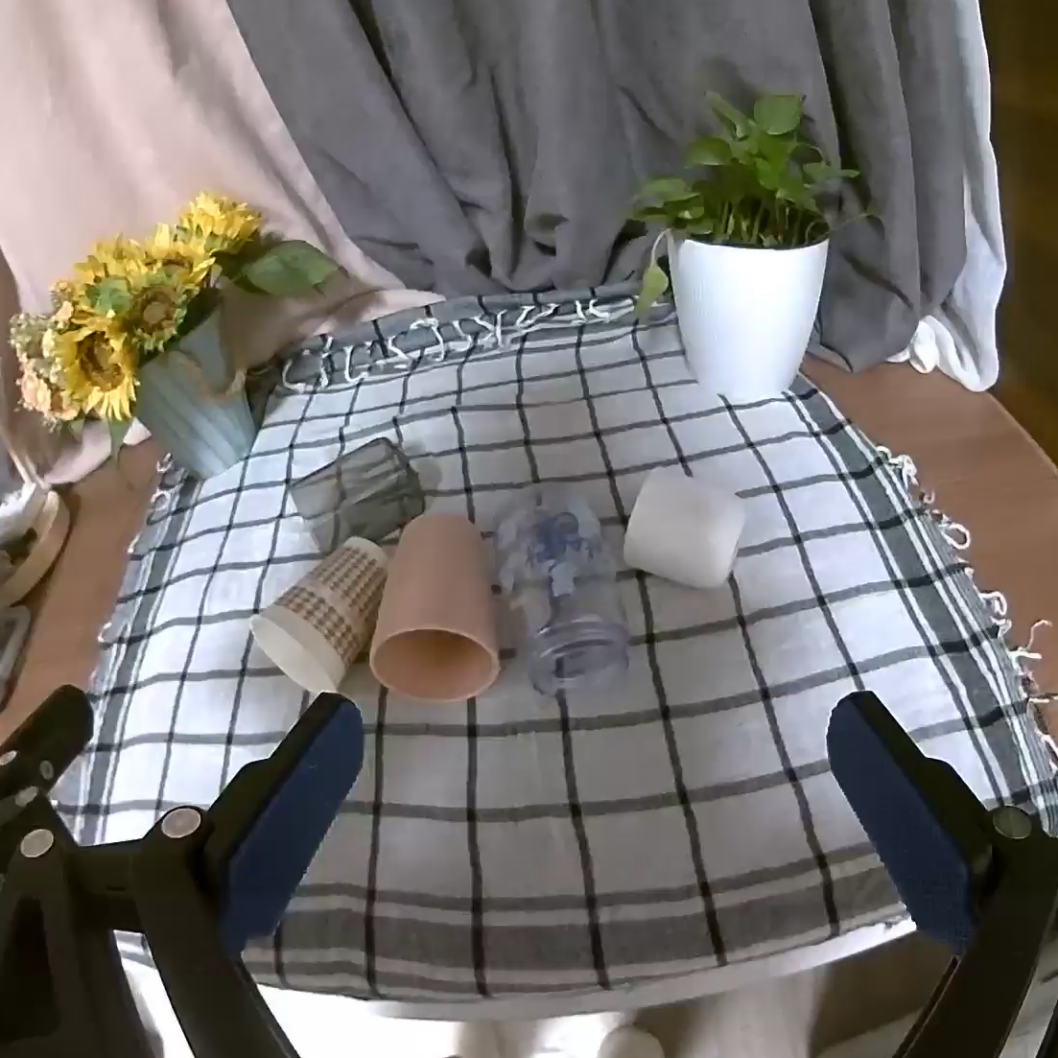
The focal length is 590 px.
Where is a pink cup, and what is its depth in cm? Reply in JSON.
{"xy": [437, 611], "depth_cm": 31.1}
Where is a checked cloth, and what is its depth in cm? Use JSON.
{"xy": [586, 784], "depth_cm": 30.4}
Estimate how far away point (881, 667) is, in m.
0.329
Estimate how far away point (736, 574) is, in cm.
39.1
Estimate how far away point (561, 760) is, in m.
0.315
